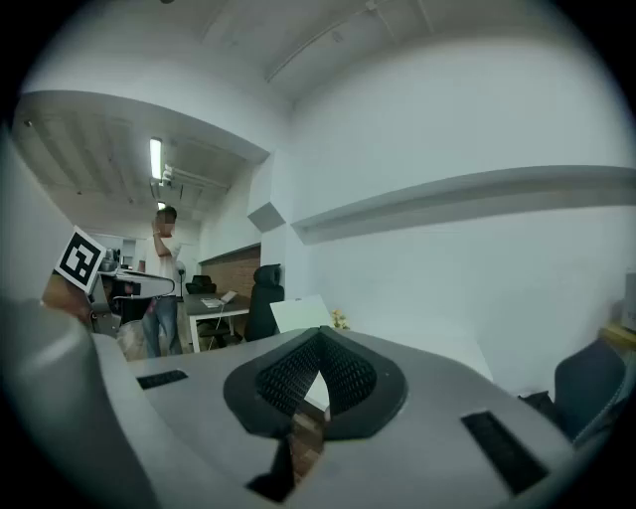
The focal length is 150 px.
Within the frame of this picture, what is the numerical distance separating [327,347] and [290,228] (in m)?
1.110

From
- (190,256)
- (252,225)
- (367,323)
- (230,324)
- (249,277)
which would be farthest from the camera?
(190,256)

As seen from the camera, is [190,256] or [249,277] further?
[190,256]

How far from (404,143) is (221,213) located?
3381 mm

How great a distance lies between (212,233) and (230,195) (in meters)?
1.288

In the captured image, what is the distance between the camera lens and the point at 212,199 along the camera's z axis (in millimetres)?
3617

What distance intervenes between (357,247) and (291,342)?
0.886 metres

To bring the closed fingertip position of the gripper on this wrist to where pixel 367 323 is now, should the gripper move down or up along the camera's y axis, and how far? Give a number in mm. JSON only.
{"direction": "down", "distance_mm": 366}

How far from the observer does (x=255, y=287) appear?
1.172 meters

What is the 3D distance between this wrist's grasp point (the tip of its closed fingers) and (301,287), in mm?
1081

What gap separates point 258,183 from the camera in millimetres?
1217

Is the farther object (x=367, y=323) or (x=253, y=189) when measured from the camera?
(x=253, y=189)

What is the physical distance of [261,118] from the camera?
1.069 meters

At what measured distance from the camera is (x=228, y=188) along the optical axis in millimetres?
2707

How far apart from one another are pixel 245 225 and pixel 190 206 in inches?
152.68

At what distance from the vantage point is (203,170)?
247.6 cm

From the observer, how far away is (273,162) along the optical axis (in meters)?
1.089

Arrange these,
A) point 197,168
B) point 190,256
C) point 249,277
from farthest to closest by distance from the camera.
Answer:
point 190,256 → point 197,168 → point 249,277

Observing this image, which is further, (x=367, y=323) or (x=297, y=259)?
(x=297, y=259)

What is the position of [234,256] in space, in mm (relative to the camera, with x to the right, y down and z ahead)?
(-1449, 55, 2372)

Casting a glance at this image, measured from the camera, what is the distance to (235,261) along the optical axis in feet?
7.600

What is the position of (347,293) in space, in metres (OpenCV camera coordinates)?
(0.183, 0.258, 0.941)

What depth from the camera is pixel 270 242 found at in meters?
1.245

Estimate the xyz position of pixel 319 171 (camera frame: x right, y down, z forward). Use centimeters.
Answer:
(0.4, -57.6, 97.5)

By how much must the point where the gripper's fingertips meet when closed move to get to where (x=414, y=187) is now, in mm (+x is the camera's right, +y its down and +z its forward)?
(451, -361, 488)

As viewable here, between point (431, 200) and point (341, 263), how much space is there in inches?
25.76

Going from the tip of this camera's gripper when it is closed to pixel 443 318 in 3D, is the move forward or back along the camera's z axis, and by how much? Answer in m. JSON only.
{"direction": "forward", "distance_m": 0.466}
